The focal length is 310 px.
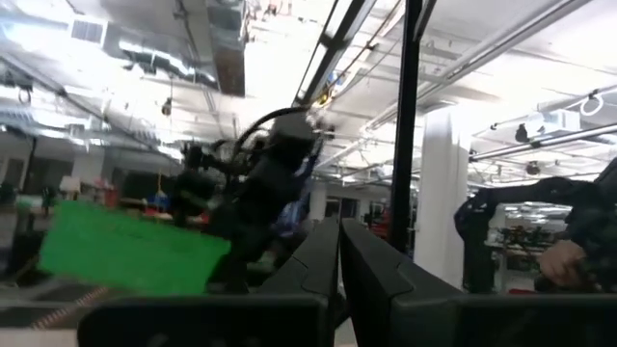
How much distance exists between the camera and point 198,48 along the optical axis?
2.513 m

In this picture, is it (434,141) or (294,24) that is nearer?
(294,24)

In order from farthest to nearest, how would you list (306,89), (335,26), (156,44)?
(156,44)
(306,89)
(335,26)

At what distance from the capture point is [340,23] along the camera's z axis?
1.255 metres

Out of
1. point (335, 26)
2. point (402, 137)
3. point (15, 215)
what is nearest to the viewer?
point (402, 137)

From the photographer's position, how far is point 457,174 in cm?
309.2

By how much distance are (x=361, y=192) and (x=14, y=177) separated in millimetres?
4124

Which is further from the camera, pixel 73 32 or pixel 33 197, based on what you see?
pixel 33 197

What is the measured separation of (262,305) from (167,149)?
14.918 ft

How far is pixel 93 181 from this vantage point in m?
3.885

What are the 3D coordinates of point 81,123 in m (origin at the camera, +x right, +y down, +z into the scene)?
(-2.879, -0.659, 3.880)

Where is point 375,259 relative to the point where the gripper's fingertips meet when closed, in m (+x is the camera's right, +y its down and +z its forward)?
(0.005, 0.000, -0.037)

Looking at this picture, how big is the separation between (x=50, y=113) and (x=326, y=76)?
12.916 ft

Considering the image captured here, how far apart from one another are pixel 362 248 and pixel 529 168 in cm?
502.4

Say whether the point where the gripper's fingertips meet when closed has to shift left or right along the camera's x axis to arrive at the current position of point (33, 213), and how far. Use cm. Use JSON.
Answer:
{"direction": "left", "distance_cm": 323.9}

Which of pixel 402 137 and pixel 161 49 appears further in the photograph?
pixel 161 49

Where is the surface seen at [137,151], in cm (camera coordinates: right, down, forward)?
(-226.4, -32.0, 405.2)

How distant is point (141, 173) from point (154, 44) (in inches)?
81.66

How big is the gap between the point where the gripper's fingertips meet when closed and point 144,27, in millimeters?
2870

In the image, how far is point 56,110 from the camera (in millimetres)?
3824

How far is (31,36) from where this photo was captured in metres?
2.453

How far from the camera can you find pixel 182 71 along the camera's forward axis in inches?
104.17

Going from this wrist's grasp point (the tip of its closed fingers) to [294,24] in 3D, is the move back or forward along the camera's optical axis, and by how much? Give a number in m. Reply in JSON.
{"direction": "forward", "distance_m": 1.892}

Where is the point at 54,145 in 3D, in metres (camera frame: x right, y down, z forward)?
(-3.139, -0.383, 3.783)

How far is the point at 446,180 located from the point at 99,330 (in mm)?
3329

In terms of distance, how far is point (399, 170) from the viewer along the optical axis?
25.93 inches

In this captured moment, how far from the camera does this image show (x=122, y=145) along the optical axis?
400.9 centimetres
